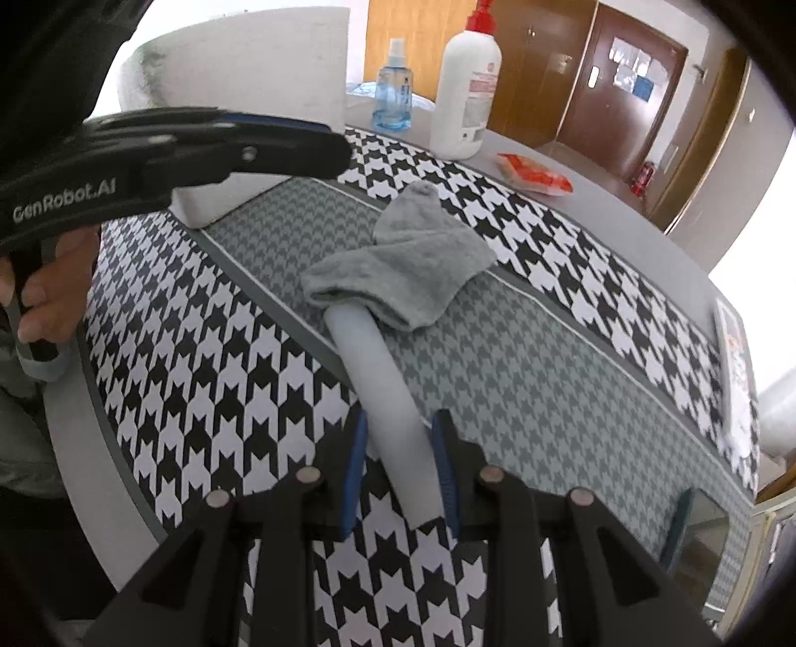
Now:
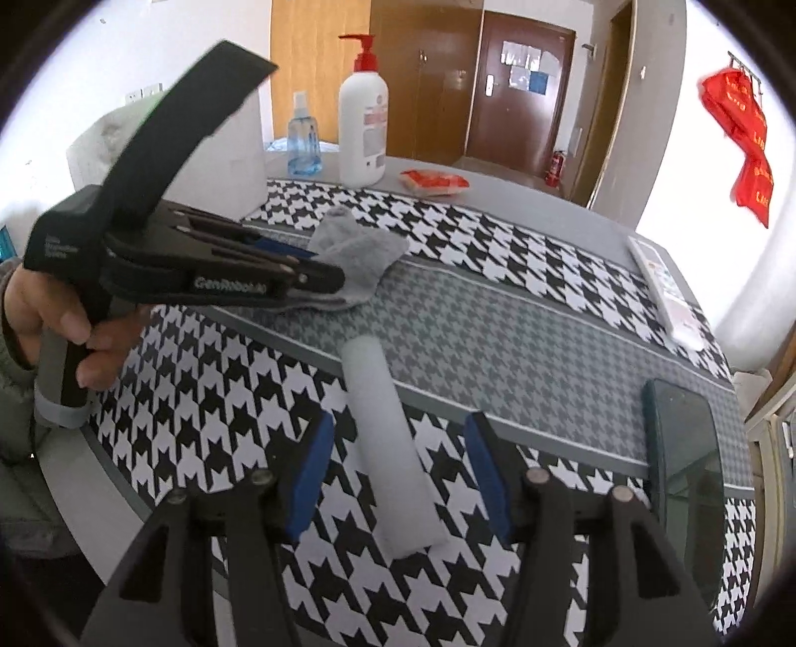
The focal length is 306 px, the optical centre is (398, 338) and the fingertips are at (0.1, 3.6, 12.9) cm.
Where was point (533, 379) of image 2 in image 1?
[588, 464]
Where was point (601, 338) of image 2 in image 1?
[665, 424]
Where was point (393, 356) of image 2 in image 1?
[450, 401]
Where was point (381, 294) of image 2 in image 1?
[454, 312]
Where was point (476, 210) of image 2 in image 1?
[575, 222]
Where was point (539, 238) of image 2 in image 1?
[633, 276]
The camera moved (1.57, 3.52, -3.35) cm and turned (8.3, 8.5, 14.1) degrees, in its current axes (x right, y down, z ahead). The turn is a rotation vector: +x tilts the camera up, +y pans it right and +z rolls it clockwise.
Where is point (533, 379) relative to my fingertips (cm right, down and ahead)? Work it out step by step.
Match in image 1: (588, 464)
Lens distortion: too large to triangulate
Depth ≈ 16.2 cm
Right of the camera ≈ 7.7 cm
Down from the camera ≈ 2.3 cm
Offset = (right, down, depth) − fingertips = (7.7, 2.3, 16.2) − (0.1, 3.6, 12.9) = (7.6, -1.3, 3.3) cm
Between the fingers? no
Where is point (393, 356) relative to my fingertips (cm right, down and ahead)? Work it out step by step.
Match in image 1: (450, 401)
Lens distortion: small
Corrected for the turn = (450, 401) rotated by (-8.3, -8.5, -14.1) degrees = (425, 437)
Parallax in y = 437 − 356 = 81 px
Pixels from centre = 437 − 338 = 99 px
Depth = (focal length × move down − pixels from centre × move ahead) / parallax = (306 × 3.52 − 99 × (-3.35)) / 81 = (1077.12 − (-331.65)) / 81 = 1408.77 / 81 = 17.4 cm
Right of the camera = (x − centre x) × depth / focal length = (393 − 398) × 17.4 / 306 = -0.3 cm
Down from the camera = (y − centre y) × depth / focal length = (356 − 338) × 17.4 / 306 = 1.0 cm
Offset = (right, down, depth) − fingertips = (-0.3, 1.0, 17.4) − (0.1, 3.6, 12.9) = (-0.4, -2.6, 4.5) cm
Between the fingers? no
